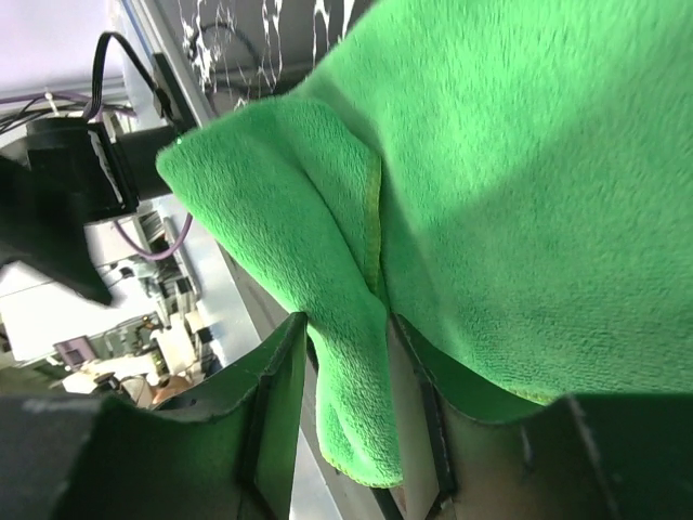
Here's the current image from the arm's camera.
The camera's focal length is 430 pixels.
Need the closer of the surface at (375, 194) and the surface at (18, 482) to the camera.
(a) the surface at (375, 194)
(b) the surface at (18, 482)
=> b
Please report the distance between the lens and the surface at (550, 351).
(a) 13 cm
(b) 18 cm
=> a
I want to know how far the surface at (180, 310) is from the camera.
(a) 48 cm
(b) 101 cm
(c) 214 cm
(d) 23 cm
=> b
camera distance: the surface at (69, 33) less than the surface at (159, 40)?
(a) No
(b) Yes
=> a
